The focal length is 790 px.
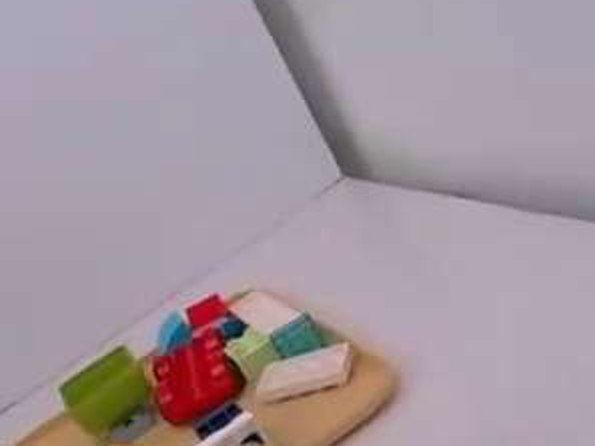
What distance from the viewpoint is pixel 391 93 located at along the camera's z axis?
73.0cm

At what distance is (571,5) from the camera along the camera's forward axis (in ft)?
1.654

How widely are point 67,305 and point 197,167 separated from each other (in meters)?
0.189

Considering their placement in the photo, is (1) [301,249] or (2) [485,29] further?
(1) [301,249]

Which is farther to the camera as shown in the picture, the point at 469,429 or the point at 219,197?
the point at 219,197

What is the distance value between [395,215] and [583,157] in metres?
0.197

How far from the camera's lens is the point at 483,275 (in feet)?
1.815

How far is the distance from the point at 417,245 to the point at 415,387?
19.4 cm

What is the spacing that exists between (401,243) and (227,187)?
0.228 metres

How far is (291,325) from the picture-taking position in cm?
54.8

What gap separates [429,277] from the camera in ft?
1.922

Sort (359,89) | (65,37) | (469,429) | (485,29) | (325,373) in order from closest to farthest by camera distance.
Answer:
(469,429)
(325,373)
(485,29)
(65,37)
(359,89)

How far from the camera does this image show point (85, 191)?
75.0 cm

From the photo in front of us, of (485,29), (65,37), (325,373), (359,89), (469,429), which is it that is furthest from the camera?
(359,89)

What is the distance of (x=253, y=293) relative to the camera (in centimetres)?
67.2

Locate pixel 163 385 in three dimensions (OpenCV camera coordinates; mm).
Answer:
(-98, 118, 562)

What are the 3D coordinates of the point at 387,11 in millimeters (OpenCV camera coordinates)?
(71, -169, 672)

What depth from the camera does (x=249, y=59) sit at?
31.91 inches

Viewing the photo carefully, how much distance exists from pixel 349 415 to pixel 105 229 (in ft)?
1.278

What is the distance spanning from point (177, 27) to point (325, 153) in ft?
0.659

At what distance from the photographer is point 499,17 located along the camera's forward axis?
1.843ft

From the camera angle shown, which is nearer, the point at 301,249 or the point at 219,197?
the point at 301,249

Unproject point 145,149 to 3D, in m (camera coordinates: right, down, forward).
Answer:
(-0.149, -0.071, 0.772)
